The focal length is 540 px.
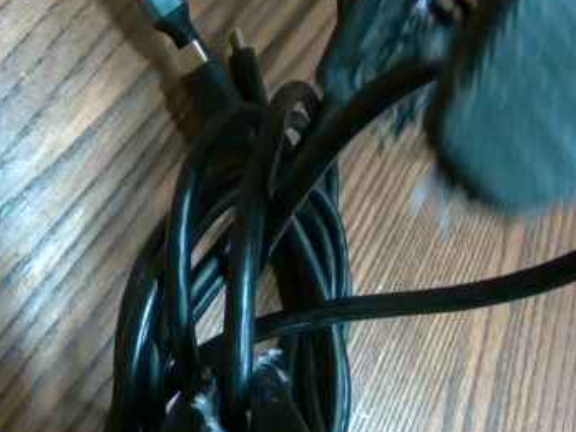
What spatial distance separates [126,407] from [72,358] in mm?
37

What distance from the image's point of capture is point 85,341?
133 millimetres

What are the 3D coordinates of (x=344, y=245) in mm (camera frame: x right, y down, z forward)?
(15, 8, 152)

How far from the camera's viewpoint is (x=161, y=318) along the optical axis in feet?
0.345

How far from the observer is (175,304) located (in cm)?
10.2

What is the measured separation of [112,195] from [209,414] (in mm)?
85

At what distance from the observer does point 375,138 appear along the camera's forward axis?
0.203 m

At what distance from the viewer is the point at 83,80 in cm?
14.1

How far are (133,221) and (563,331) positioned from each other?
20.7cm

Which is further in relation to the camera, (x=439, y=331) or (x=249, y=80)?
(x=439, y=331)

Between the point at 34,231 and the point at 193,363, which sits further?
the point at 34,231

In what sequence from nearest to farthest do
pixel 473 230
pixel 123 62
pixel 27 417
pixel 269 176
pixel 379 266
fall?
1. pixel 269 176
2. pixel 27 417
3. pixel 123 62
4. pixel 379 266
5. pixel 473 230

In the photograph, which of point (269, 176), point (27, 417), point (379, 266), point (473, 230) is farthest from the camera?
point (473, 230)

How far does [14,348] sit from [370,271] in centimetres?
11.7

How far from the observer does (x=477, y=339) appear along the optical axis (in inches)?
8.68

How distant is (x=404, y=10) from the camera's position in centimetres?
10.7

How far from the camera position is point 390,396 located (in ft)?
0.624

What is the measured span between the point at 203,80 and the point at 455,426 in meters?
0.154

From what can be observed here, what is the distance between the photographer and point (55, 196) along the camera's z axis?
134 millimetres

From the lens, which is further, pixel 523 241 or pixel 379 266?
pixel 523 241

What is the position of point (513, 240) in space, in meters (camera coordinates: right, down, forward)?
(0.098, 0.010, 0.244)

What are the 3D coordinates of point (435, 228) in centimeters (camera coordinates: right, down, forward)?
(5.7, 0.5, 21.5)

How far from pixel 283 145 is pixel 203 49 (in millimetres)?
60
